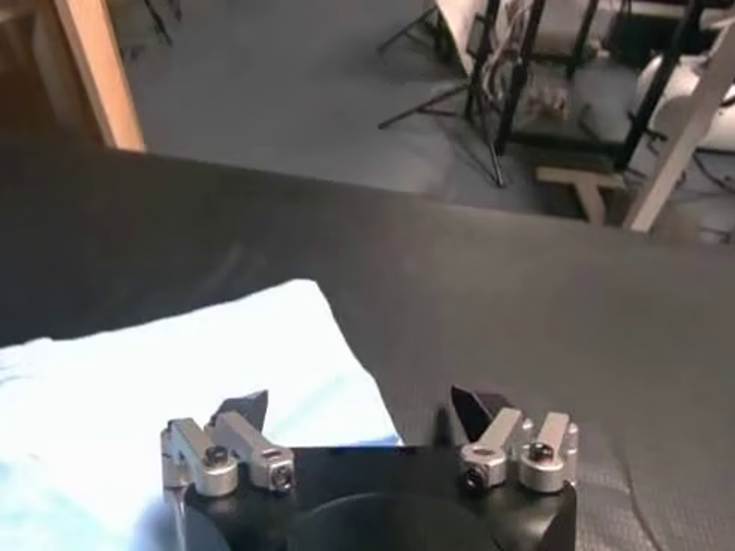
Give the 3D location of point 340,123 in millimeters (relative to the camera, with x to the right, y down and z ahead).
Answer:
(-125, -688, 2245)

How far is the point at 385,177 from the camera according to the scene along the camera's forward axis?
1920 millimetres

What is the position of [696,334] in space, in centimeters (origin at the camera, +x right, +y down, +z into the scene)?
(17.5, 3.1, 27.0)

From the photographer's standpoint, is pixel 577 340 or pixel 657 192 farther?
pixel 657 192

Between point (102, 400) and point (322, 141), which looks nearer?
point (102, 400)

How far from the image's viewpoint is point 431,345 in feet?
0.83

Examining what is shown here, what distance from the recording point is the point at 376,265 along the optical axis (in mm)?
293

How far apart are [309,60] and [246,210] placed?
276.6cm

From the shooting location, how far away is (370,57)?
9.447 ft

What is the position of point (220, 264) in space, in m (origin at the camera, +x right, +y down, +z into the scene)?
(-0.086, -0.007, 0.285)

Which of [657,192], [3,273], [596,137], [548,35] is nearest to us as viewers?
[3,273]

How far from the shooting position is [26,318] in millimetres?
245

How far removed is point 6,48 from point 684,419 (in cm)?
116.3

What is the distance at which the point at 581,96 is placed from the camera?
2625 mm

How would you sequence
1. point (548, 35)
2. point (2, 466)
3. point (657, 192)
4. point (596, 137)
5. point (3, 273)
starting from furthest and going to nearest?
point (548, 35) > point (596, 137) > point (657, 192) > point (3, 273) > point (2, 466)

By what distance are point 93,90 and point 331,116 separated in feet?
5.16

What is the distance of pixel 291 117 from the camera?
2.28 meters

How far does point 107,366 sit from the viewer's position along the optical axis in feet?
0.74

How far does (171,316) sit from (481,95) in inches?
77.76

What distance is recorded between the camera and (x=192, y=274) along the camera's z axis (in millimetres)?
277

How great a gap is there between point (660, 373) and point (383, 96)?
7.982 feet

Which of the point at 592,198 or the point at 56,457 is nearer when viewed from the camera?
the point at 56,457

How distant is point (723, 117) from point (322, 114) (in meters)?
1.69
